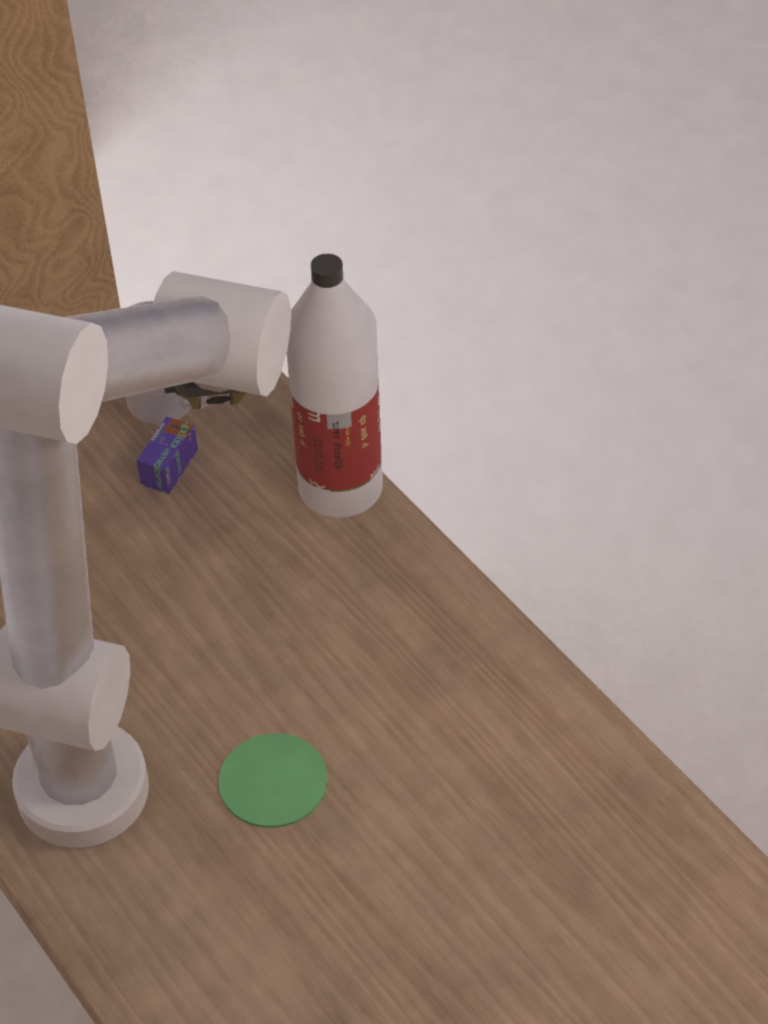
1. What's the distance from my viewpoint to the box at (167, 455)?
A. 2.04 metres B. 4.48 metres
A. 2.04 metres
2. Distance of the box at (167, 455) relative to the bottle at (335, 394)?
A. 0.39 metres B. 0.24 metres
B. 0.24 metres
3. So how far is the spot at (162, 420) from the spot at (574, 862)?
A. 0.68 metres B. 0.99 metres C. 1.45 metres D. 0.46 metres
A. 0.68 metres
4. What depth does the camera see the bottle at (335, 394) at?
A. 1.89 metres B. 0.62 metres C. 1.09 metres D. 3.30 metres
A. 1.89 metres
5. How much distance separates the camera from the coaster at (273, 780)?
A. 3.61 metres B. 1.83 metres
B. 1.83 metres
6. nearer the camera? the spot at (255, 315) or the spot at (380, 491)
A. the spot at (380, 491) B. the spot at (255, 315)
B. the spot at (255, 315)
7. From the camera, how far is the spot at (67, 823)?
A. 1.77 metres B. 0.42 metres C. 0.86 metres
A. 1.77 metres
